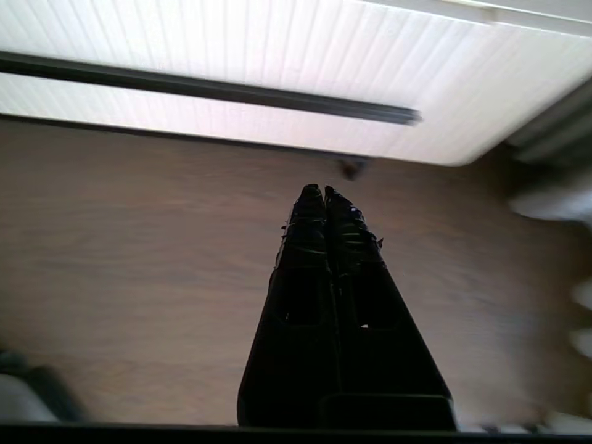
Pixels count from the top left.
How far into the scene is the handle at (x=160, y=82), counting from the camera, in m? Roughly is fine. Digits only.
0.45
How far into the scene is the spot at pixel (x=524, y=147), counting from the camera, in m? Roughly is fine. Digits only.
0.82
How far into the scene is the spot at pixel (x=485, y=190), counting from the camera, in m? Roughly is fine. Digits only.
0.83
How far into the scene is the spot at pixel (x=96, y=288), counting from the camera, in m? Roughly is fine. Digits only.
0.65
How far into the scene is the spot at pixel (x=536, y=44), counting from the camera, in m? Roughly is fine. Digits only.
0.37
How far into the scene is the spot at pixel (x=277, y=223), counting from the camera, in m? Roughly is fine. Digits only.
0.74
